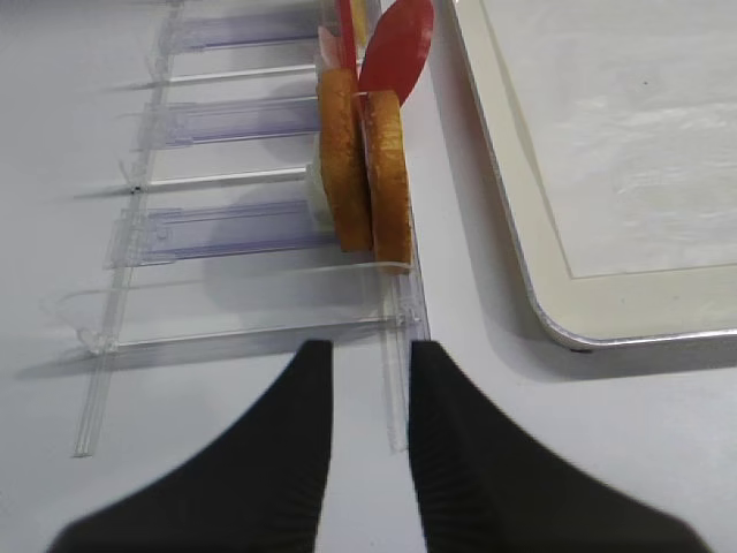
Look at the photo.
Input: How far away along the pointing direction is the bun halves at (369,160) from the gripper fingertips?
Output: about 6.0 inches
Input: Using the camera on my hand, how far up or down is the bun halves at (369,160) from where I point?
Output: 0.6 inches up
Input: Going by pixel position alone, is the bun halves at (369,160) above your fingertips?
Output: yes
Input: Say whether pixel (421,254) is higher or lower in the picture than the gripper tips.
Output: higher
